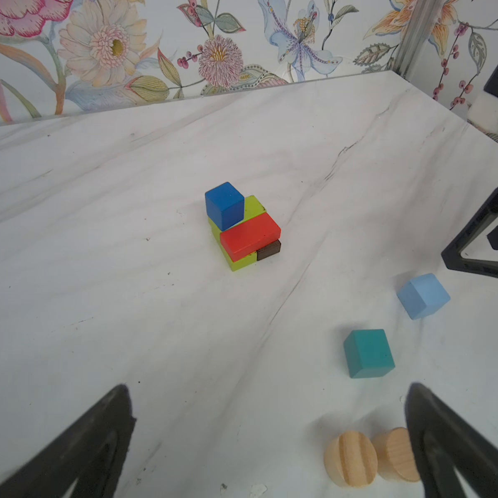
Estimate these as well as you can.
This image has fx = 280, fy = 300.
Q: Drawing a vertical line through the teal cube at (369, 353), how many of the red block at (249, 235) and the teal cube at (369, 353) lie strictly to its right in the picture: none or one? Format: JSON
A: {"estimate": "none"}
Q: In a horizontally flipped copy of this photo, which side would the teal cube at (369, 353) be on compared with the red block at (249, 235), right or left? Format: JSON
A: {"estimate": "left"}
